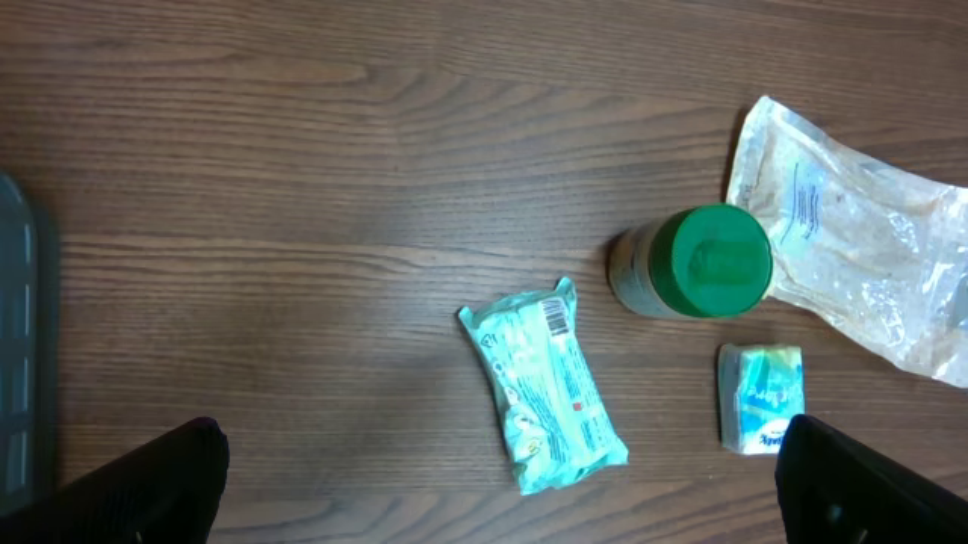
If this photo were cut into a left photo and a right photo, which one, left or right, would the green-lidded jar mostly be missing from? Left.
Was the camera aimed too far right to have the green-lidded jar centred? No.
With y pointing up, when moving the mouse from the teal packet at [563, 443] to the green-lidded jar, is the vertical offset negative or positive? Positive.
